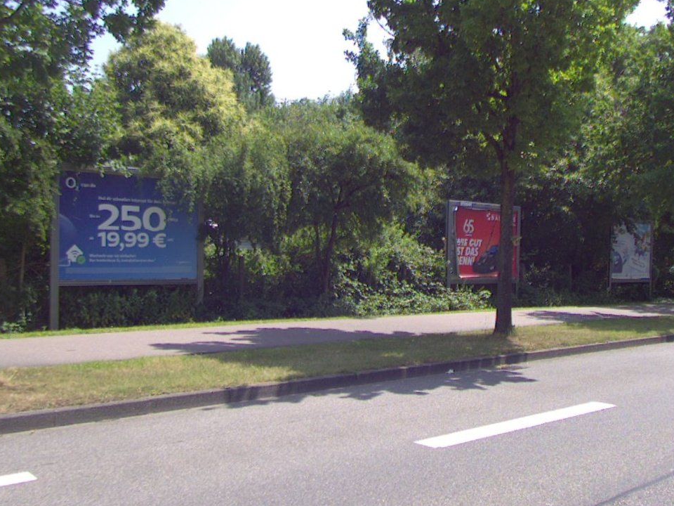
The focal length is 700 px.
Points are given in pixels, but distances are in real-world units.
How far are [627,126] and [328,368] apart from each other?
55.5 feet

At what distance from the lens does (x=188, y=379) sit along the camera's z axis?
8353 mm

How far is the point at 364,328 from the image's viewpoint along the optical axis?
49.1 feet

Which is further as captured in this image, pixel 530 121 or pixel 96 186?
pixel 96 186

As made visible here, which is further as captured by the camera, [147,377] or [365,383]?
[365,383]

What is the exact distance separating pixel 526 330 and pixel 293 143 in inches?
329

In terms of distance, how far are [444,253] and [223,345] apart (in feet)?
49.6

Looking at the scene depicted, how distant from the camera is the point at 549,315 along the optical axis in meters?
19.6

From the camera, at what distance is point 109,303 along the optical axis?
1690 cm

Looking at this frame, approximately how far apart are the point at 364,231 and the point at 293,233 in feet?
9.28

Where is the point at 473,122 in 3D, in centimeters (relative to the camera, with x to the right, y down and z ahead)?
(262, -239, 1340)

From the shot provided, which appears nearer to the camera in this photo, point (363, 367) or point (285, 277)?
point (363, 367)

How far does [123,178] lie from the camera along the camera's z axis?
56.8 feet

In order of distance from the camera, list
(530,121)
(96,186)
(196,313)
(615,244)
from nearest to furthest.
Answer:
(530,121)
(96,186)
(196,313)
(615,244)

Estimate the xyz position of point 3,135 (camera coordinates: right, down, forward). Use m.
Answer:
(-7.14, -2.40, 14.94)

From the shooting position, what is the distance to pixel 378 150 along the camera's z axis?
730 inches

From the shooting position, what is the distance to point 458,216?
24.6 metres

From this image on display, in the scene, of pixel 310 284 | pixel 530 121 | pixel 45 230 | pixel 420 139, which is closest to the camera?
pixel 420 139

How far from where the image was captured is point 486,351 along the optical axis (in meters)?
11.5

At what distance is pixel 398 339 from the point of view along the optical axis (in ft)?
43.3

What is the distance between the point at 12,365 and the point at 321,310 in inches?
435

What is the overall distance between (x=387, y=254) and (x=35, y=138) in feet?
39.5

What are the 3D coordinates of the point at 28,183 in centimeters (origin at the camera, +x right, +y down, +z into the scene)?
(-663, -142, 1499)
